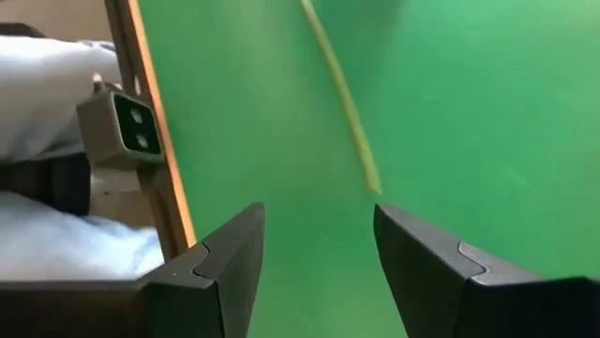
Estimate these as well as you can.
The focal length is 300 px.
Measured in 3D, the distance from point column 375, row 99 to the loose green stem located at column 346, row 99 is 2.2 centimetres.
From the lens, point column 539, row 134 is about 21.6 centimetres away.
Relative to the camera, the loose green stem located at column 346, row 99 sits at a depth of 23.1 centimetres.
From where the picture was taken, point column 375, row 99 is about 22.9 centimetres away.
